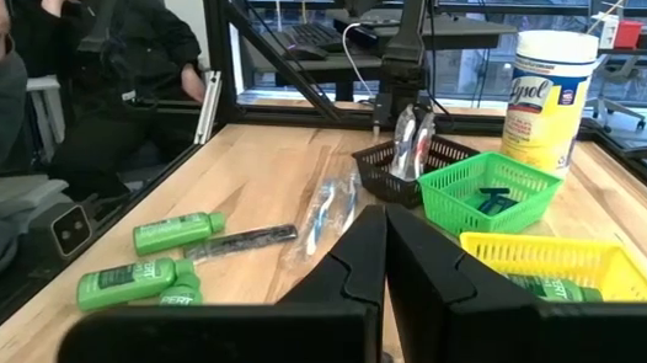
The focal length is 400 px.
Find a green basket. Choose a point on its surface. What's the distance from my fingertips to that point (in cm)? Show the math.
Where the fingertips would meet: pixel (390, 217), depth ≈ 10.9 cm
Green basket: pixel (448, 197), depth ≈ 46.8 cm
Forward = object depth − fingertip depth = 46.8 − 10.9 = 35.9 cm
Right of the fingertips ≈ 10.3 cm
Down from the fingertips ≈ 3.8 cm
Distance = √(forward² + right² + down²) = √(35.9² + 10.3² + 3.8²) = 37.5 cm
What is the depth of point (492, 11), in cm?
345.0
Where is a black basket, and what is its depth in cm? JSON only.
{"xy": [396, 191], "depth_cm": 52.8}
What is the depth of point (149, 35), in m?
1.657
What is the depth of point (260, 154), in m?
0.702
